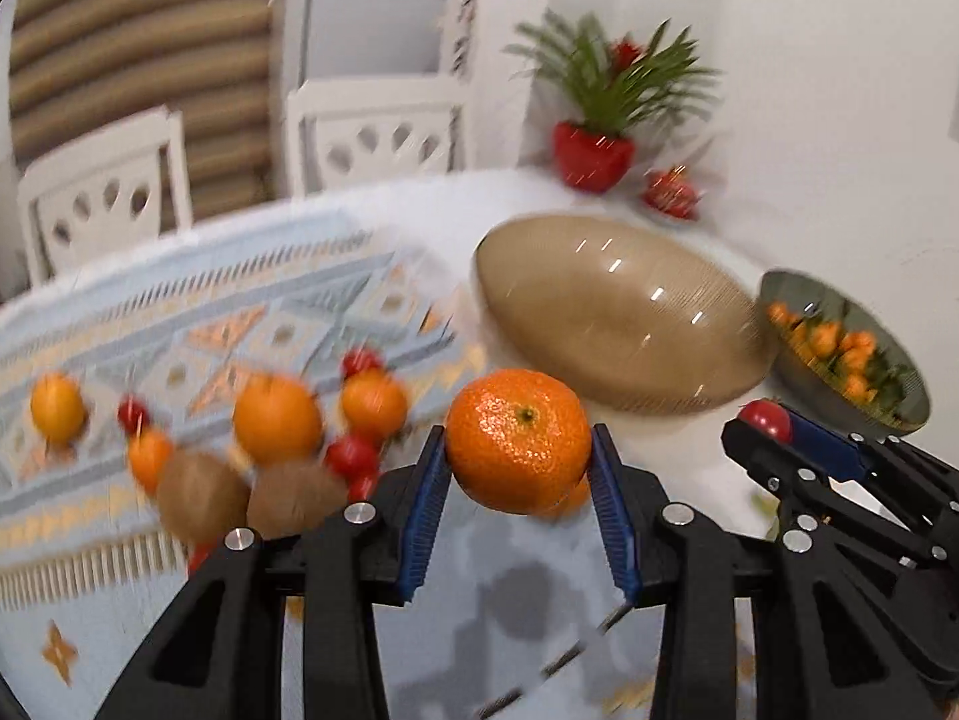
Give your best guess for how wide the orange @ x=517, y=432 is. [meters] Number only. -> 0.041
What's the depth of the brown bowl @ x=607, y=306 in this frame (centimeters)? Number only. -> 41.5
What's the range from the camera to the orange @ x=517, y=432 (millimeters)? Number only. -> 108
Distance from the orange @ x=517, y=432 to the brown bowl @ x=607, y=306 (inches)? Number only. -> 12.8
